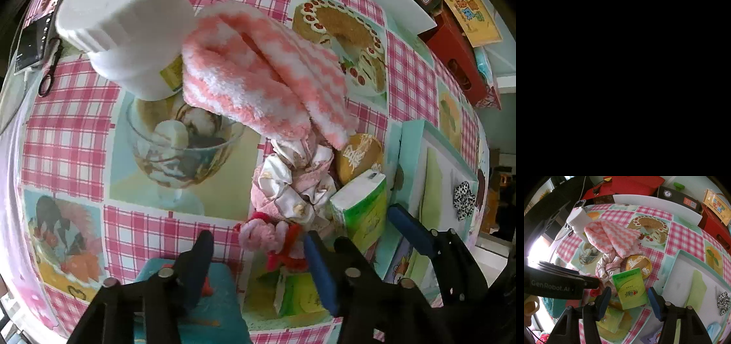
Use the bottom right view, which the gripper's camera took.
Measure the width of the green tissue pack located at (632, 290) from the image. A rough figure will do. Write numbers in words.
four centimetres

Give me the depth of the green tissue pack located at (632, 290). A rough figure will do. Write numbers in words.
twelve centimetres

